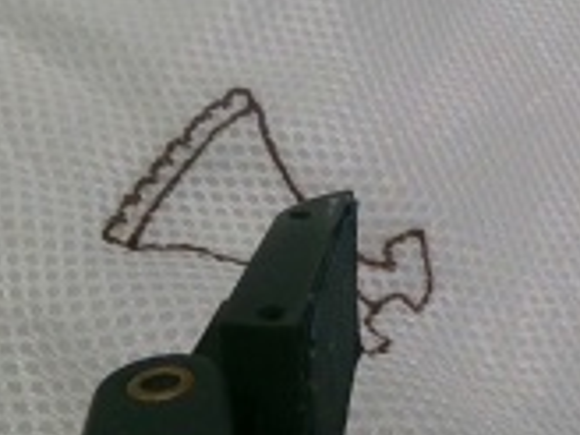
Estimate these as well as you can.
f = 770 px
[request] Please report the distance between the lens and the point at <521, 390>. Use inches. Format: JSON
[reply] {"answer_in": 7.1}
[request] Please report the distance between the lens and the point at <175, 51>. Use inches. Format: JSON
[reply] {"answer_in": 8.5}
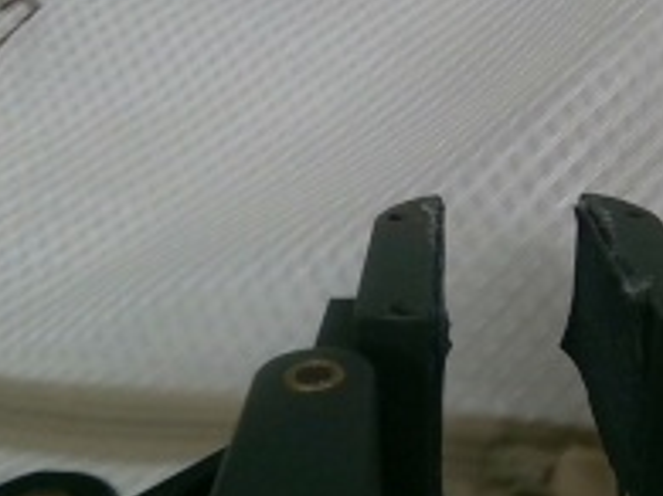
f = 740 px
[request] Please report the distance between the lens and the point at <321, 266>. Use inches. Format: JSON
[reply] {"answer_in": 5.4}
[request] Please report the distance between the lens and the point at <392, 185>. Use inches. Format: JSON
[reply] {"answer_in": 5.9}
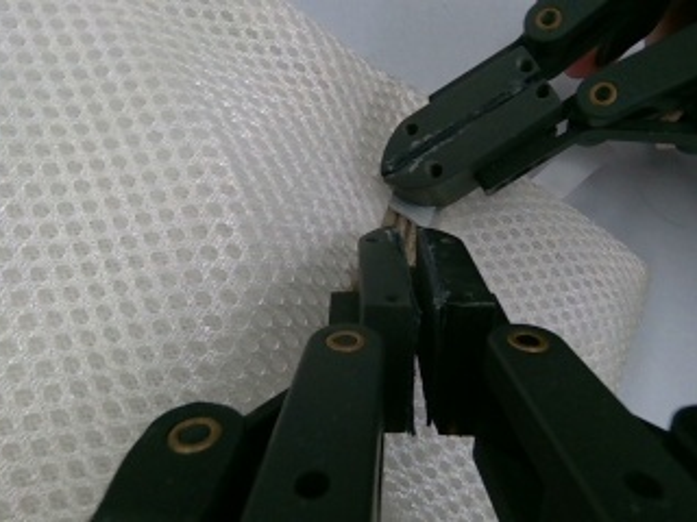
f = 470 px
[request] Please report the distance between the lens and the point at <3, 416>. Use inches. Format: JSON
[reply] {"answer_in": 3.1}
[request] Please report the distance between the lens and the point at <299, 72>. Use inches. Format: JSON
[reply] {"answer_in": 4.7}
